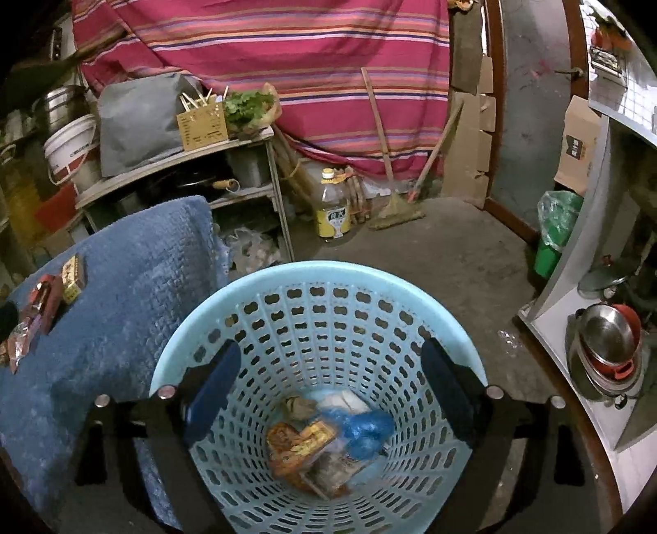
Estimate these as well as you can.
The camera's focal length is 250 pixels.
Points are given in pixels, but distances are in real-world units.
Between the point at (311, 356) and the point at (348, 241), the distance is 867 mm.
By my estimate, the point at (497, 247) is 1048 mm from the camera.
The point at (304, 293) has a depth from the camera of 251 mm.
